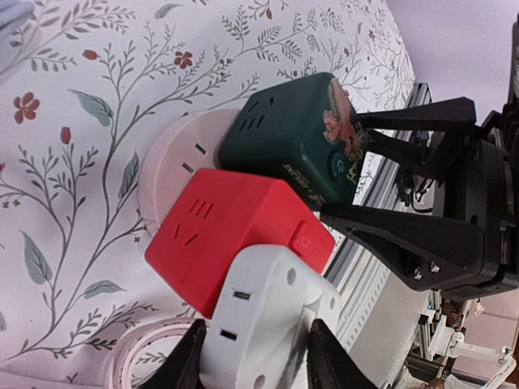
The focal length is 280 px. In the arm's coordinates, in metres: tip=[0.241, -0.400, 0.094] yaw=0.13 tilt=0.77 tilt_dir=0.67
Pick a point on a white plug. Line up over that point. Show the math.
White plug: pixel (272, 296)
Going straight down, the gripper lands at: (257, 333)
Error right in the picture ≈ -0.006 m (as if seen from straight overhead; perspective puts the point's pixel right of the landing spot)
Error up in the picture ≈ 0.023 m
Picture right, in the arm's axes = (cos(yaw), sin(yaw)) = (cos(0.13), sin(0.13)) = (0.992, 0.130)
Picture up, in the arm's axes = (-sin(yaw), cos(yaw)) = (-0.130, 0.992)
Move = error right · picture right + error up · picture up = -0.006 · (0.992, 0.130) + 0.023 · (-0.130, 0.992) = (-0.009, 0.022) m
Target = tip + move = (0.241, -0.400) + (-0.009, 0.022) = (0.232, -0.378) m
Distance to move = √((-0.009)² + 0.022²) = 0.024 m
Lined up already (within 0.02 m)? 0.024 ≥ 0.02, so no
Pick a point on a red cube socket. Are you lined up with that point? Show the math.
Red cube socket: pixel (225, 212)
Going straight down, the gripper lands at: (257, 333)
Error right in the picture ≈ 0.002 m
Error up in the picture ≈ 0.043 m
Picture right, in the arm's axes = (cos(yaw), sin(yaw)) = (cos(0.13), sin(0.13)) = (0.992, 0.130)
Picture up, in the arm's axes = (-sin(yaw), cos(yaw)) = (-0.130, 0.992)
Move = error right · picture right + error up · picture up = 0.002 · (0.992, 0.130) + 0.043 · (-0.130, 0.992) = (-0.004, 0.043) m
Target = tip + move = (0.241, -0.400) + (-0.004, 0.043) = (0.237, -0.357) m
Distance to move = √((-0.004)² + 0.043²) = 0.043 m
Lined up (within 0.02 m)? 0.043 ≥ 0.02, so no
